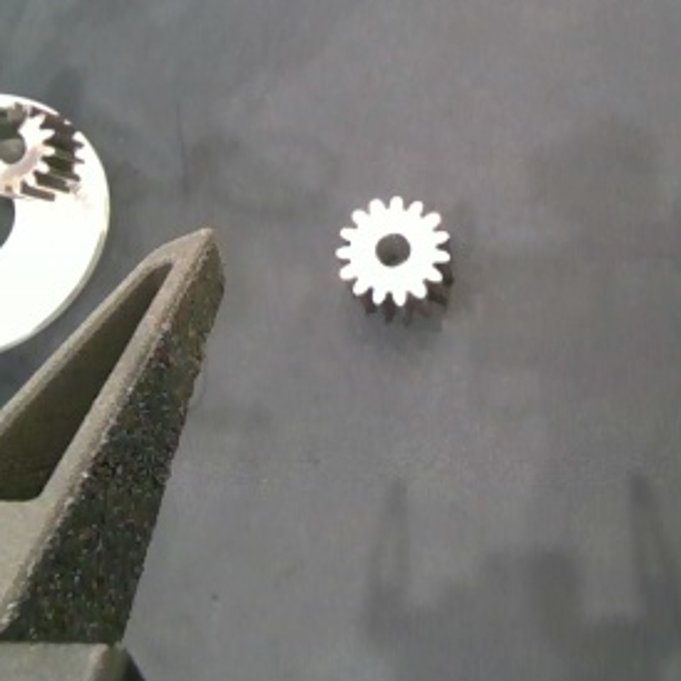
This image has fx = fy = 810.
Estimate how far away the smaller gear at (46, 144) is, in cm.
40.0
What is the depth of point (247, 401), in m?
0.371
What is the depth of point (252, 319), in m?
0.382
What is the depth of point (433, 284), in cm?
35.3
